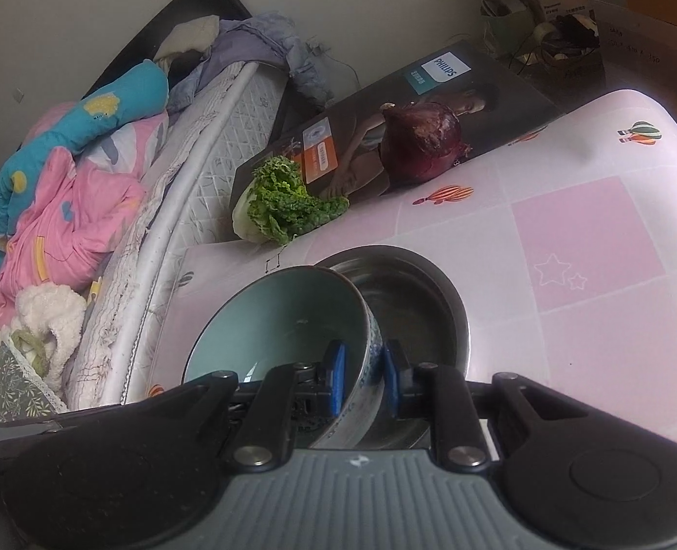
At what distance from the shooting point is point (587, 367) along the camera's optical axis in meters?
0.180

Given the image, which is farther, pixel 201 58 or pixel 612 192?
pixel 201 58

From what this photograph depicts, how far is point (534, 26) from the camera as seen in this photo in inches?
37.49

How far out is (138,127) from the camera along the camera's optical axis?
877 mm

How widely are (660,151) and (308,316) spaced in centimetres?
32.5

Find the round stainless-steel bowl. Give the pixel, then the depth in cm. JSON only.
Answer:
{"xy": [418, 303], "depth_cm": 24.3}

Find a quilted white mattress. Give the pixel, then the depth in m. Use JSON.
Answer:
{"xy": [184, 172], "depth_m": 0.739}

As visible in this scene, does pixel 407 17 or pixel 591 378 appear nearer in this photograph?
pixel 591 378

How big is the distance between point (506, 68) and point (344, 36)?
119.6 centimetres

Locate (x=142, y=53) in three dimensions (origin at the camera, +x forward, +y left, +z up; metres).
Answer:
(1.294, 0.942, 1.024)

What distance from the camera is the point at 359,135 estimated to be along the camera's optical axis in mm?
552

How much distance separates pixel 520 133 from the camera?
37.3cm

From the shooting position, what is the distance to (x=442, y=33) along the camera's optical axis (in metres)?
1.307

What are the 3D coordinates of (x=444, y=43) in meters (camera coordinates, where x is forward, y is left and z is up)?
(1.348, -0.465, 1.040)

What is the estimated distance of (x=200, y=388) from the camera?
0.287 feet

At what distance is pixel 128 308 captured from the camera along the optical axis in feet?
1.755

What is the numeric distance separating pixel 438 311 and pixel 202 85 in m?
1.227

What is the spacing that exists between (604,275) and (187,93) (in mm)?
1290

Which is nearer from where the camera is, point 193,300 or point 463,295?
point 463,295
